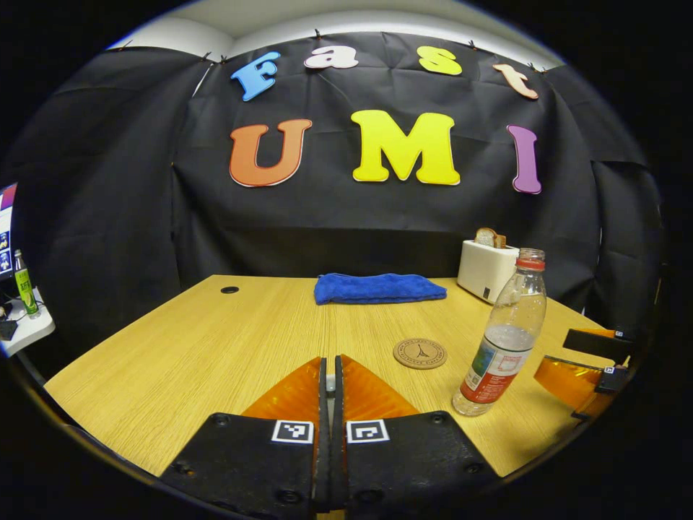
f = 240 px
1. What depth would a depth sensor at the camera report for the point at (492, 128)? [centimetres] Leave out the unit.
57.3
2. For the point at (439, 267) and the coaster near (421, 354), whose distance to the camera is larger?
point at (439, 267)
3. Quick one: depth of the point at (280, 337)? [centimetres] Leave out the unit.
38.0
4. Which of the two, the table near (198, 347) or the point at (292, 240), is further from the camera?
point at (292, 240)
